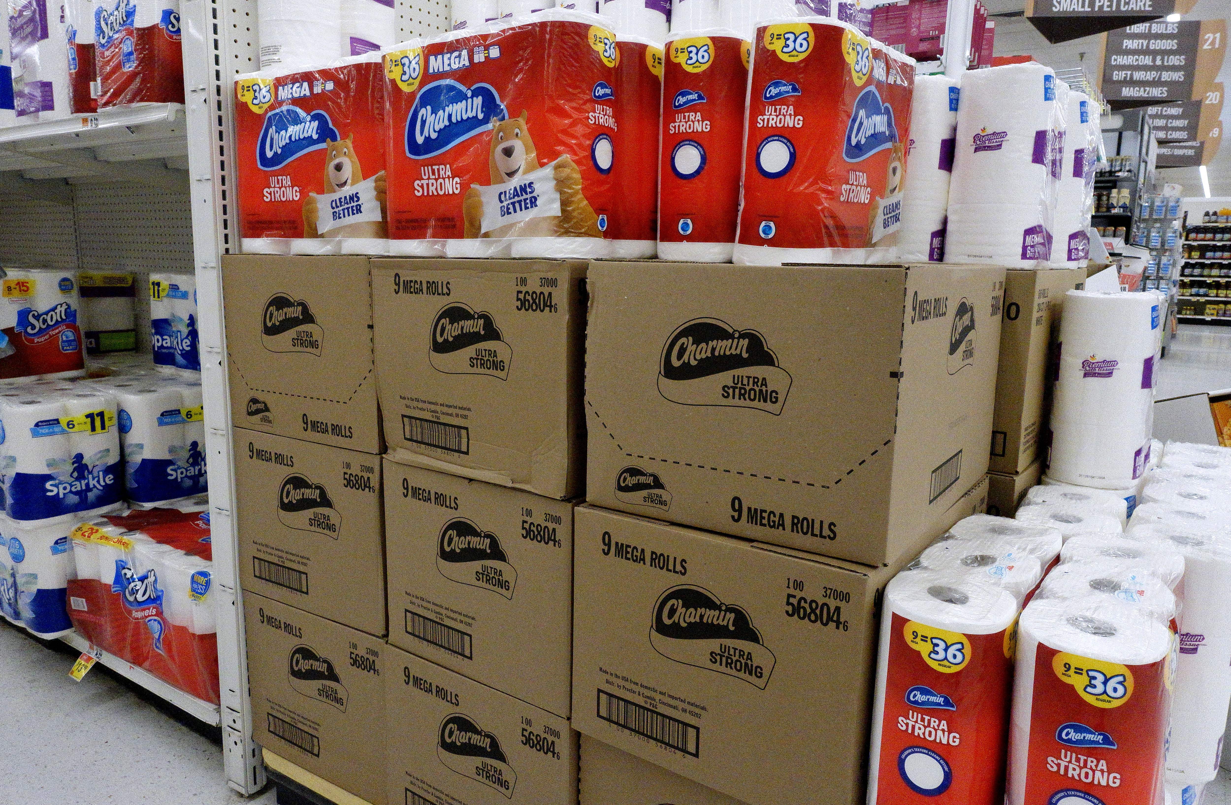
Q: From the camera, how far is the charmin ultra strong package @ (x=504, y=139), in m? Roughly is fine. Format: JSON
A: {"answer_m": 1.24}
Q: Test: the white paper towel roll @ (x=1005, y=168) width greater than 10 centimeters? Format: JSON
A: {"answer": true}
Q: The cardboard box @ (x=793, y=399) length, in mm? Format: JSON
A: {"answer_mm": 438}
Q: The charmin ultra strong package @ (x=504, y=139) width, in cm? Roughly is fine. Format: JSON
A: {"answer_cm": 36}
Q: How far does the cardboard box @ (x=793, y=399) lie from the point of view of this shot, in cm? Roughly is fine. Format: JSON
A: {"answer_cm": 105}
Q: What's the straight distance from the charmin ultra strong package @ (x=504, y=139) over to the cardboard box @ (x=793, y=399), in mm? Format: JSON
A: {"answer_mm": 500}
